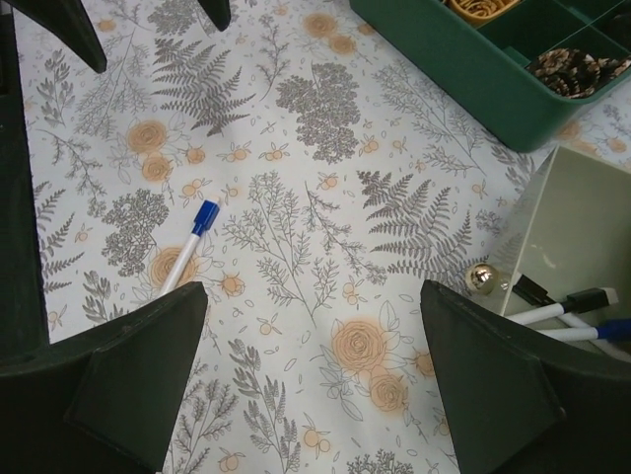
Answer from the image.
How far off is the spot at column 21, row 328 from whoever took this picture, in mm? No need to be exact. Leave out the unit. 314
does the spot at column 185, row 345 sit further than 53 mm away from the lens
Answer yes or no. Yes.
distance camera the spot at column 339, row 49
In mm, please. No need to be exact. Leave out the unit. 437
